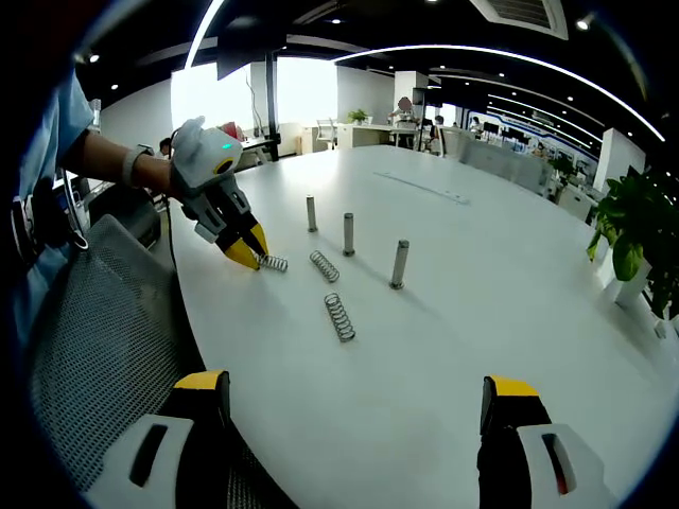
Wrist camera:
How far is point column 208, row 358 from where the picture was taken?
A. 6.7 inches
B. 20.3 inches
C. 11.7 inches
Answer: A. 6.7 inches
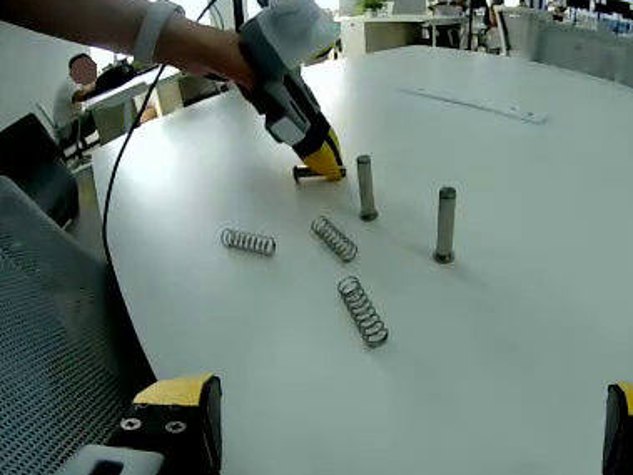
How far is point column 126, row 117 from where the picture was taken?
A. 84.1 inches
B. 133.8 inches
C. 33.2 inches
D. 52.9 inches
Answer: A. 84.1 inches
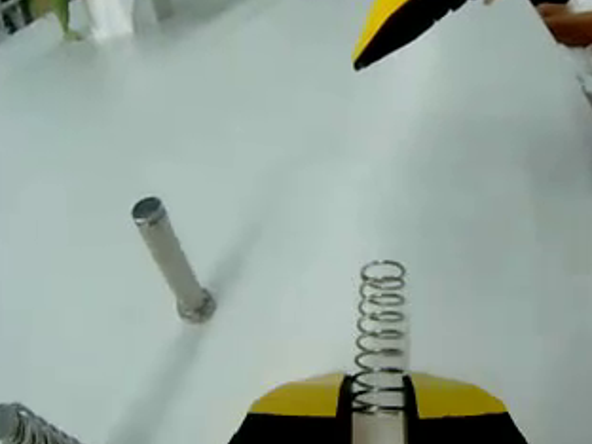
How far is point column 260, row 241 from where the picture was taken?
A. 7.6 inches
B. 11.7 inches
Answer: A. 7.6 inches
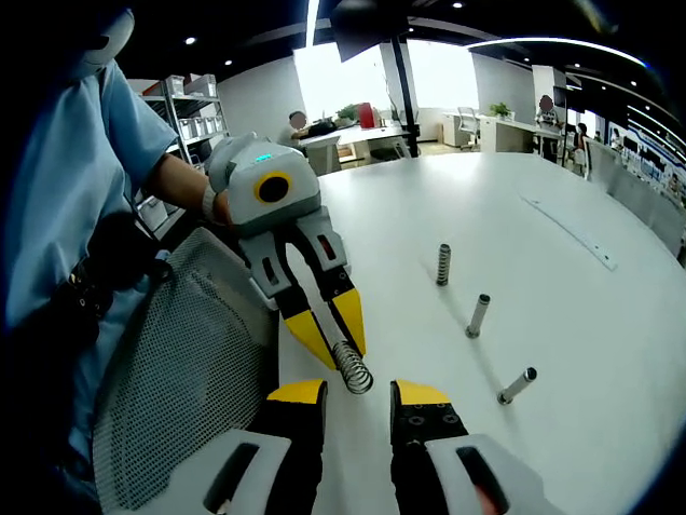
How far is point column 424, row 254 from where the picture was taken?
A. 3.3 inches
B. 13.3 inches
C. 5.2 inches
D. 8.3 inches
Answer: B. 13.3 inches
